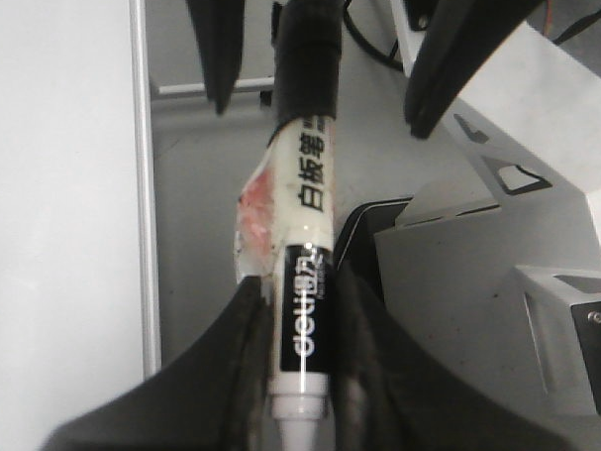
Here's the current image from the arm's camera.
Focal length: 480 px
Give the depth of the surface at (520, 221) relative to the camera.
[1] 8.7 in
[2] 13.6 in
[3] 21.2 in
3
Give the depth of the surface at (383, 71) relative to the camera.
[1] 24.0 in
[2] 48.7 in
2
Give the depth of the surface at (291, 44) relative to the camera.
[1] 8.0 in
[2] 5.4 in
2
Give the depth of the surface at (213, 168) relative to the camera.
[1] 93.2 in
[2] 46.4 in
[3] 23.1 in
2
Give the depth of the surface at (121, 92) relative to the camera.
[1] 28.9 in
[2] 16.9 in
2
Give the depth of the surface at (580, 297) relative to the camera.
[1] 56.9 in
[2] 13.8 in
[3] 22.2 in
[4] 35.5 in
2
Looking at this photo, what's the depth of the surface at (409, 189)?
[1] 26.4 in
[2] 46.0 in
2
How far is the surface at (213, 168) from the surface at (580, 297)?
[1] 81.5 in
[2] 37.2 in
2
